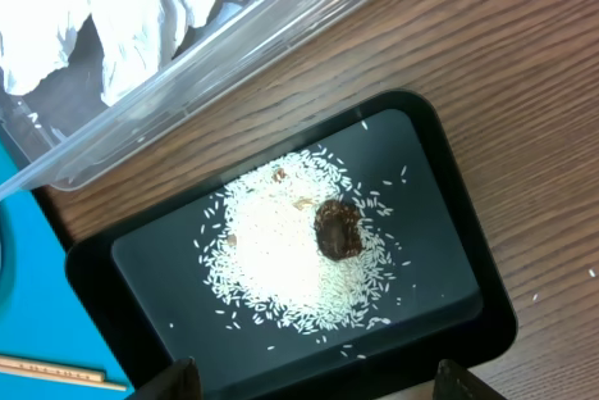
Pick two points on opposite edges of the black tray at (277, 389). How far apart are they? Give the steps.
Actual span: about 28.1 cm
Opposite edges: (127, 373), (473, 209)
Span in the image = sqrt((473 - 127)^2 + (373 - 209)^2) = 383 px
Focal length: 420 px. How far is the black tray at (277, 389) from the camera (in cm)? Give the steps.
Depth = focal length * actual span / span in the image = 420 * 28.1 / 383 = 30.8 cm
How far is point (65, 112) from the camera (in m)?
0.295
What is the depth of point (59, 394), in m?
0.365
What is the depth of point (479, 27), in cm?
26.3
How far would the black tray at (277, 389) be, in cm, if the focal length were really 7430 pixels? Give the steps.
Depth = focal length * actual span / span in the image = 7430 * 28.1 / 383 = 545.1 cm
